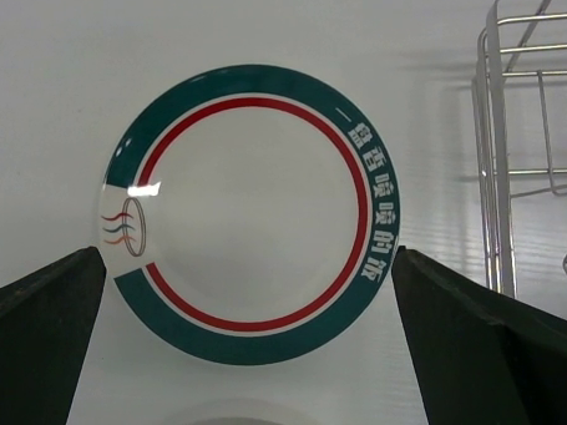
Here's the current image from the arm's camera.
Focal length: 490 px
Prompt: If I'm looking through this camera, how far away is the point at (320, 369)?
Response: 32.1 cm.

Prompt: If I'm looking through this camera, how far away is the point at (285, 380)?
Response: 32.3 cm.

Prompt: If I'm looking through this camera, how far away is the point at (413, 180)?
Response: 32.9 cm.

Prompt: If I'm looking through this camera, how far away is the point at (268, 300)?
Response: 32.7 cm.

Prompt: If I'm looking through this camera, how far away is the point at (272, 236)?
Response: 33.1 cm.

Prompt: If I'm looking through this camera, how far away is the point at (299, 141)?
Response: 33.5 cm.

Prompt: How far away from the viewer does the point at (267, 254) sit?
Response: 33.0 cm.

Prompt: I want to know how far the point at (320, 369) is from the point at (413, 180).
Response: 13.9 cm.

